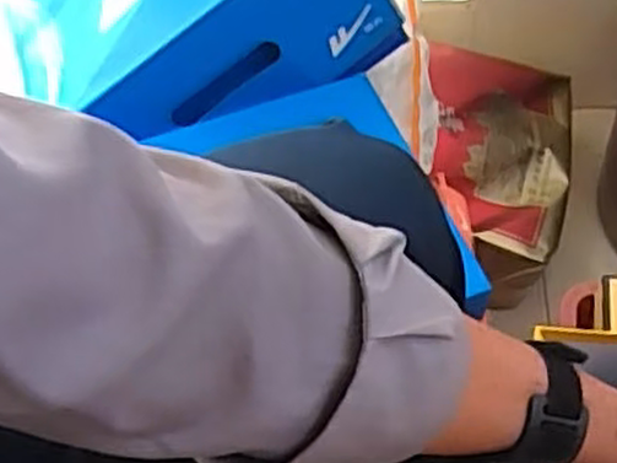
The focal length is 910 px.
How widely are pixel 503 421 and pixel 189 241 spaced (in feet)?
0.565

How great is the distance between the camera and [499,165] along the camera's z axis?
93.2 cm

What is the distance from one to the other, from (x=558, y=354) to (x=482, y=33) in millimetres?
682

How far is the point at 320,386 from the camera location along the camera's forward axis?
1.085 feet

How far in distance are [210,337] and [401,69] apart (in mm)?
535

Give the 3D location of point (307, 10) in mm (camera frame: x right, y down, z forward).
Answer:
(2, -157, 682)

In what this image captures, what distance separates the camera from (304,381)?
1.073 feet

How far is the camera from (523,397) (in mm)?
389

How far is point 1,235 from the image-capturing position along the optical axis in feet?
0.812

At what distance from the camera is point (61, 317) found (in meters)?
0.266

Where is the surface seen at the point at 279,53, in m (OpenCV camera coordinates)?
(-0.018, -0.129, 0.698)

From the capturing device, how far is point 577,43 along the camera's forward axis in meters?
1.013

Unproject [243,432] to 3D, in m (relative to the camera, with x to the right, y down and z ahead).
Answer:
(-0.023, 0.073, 0.328)

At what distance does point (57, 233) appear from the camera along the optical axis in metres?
0.259

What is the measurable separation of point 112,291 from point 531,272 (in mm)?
670

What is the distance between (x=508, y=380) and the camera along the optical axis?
386mm
